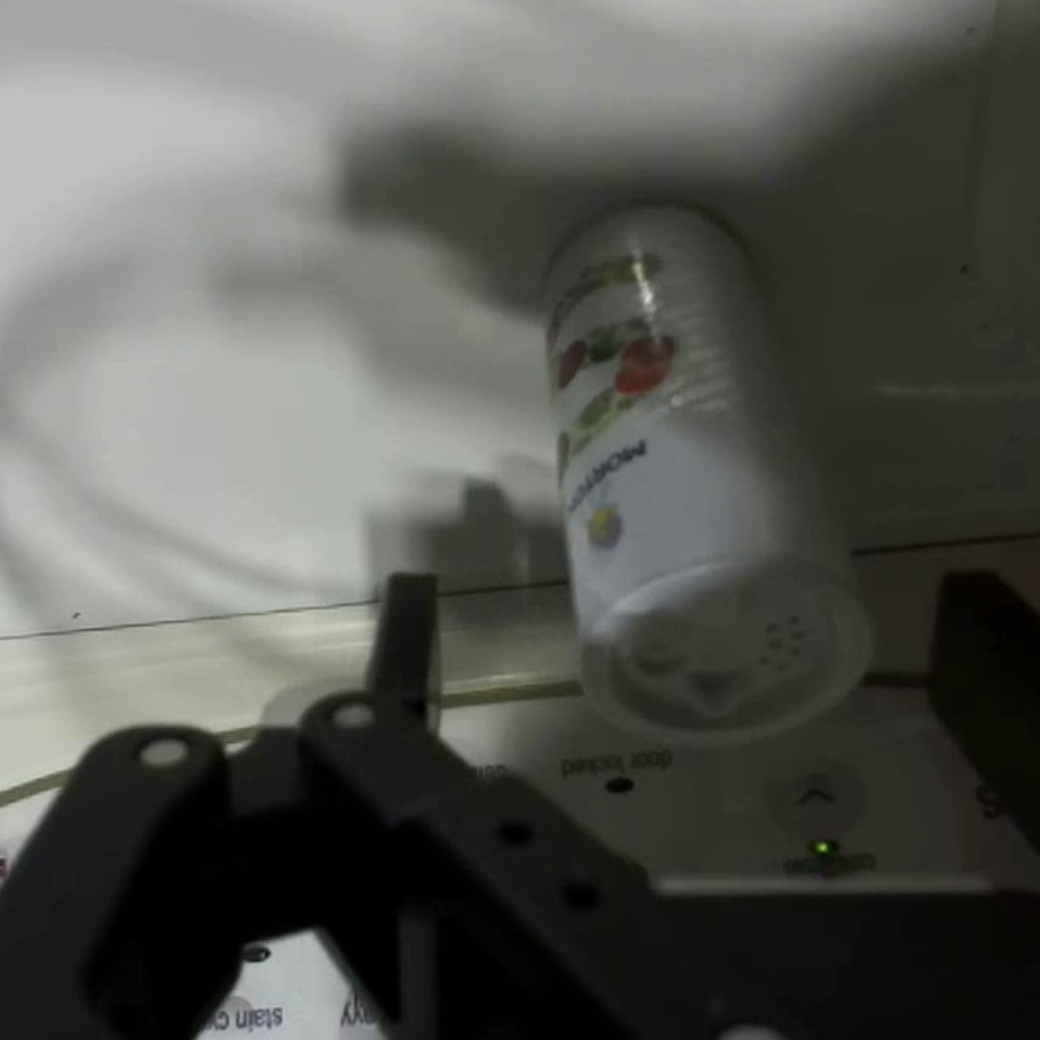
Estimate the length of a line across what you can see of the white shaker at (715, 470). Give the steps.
True span ≈ 3.7 cm
Opposite edges: (559, 493), (809, 457)
Span in the image = √((809 − 559)² + (493 − 457)²) = 253 px
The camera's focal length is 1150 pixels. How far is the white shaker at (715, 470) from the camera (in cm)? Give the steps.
Distance = focal length × true span ÷ span in the image = 1150 × 3.7 ÷ 253 = 16.8 cm
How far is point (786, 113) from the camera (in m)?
0.194
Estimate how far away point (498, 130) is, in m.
0.195
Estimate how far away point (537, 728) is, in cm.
25.9
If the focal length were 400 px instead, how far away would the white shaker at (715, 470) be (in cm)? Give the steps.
Distance = focal length × true span ÷ span in the image = 400 × 3.7 ÷ 253 = 5.8 cm
